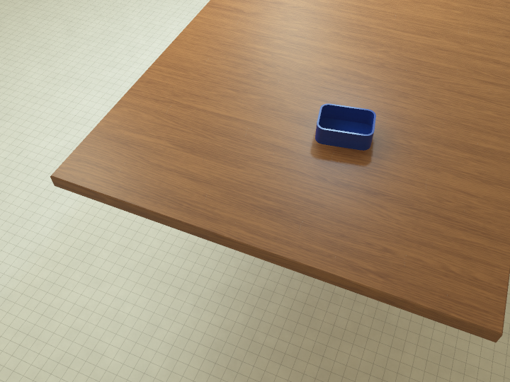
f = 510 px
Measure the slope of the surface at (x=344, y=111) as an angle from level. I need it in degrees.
90

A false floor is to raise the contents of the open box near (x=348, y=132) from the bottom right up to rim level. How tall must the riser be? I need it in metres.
0.035

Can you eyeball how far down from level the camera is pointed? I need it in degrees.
50

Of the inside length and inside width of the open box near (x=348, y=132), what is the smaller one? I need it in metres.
0.068

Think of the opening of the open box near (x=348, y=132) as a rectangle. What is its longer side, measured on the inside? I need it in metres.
0.100

